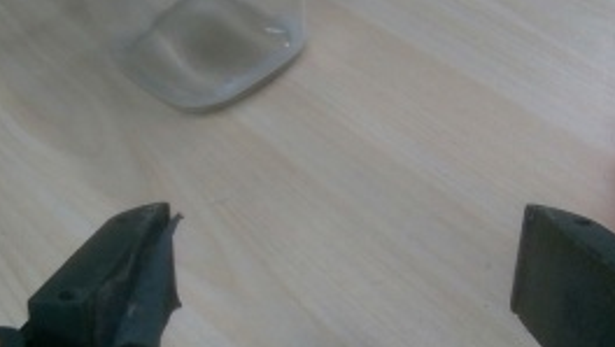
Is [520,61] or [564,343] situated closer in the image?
[564,343]

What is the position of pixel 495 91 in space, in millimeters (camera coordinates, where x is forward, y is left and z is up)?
(205, -75, 32)

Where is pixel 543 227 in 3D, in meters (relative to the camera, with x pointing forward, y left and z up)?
(0.092, -0.043, -0.010)

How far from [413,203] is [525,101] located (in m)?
0.069

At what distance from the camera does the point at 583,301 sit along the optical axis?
0.081m

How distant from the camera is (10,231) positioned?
0.167m

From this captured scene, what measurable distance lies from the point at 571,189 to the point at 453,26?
0.093 metres

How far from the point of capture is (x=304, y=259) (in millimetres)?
160

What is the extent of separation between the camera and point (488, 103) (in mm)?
201

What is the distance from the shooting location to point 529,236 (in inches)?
3.82

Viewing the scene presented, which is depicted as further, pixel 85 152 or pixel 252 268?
pixel 85 152

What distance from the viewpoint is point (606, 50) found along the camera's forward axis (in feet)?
0.720

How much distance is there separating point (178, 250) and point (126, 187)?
0.110 ft

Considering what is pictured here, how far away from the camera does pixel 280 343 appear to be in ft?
0.472

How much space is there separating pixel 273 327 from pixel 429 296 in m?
0.048

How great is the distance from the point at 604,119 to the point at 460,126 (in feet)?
0.181

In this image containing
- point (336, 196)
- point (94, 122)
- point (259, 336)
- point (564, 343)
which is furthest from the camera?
point (94, 122)

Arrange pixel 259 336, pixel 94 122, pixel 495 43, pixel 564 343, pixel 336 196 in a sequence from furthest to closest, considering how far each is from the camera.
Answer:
pixel 495 43 → pixel 94 122 → pixel 336 196 → pixel 259 336 → pixel 564 343

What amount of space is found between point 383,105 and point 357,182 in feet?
0.128

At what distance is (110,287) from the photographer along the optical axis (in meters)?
0.068

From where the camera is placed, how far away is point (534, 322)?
9.5 cm

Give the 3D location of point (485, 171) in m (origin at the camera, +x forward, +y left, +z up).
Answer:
(0.180, -0.063, 0.001)

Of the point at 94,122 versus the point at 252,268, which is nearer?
the point at 252,268
